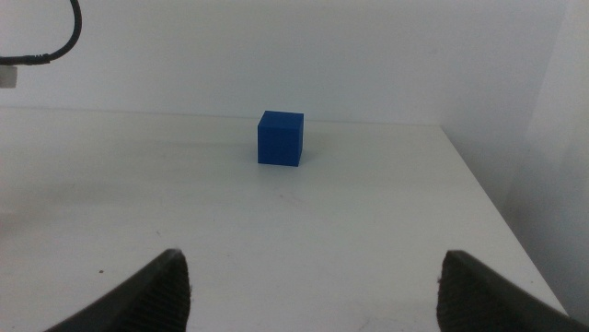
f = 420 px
From the lens, the blue cube is about 48.9 cm away.
The left/right gap between the gripper fingers and the blue cube measures 2.4 cm to the left.
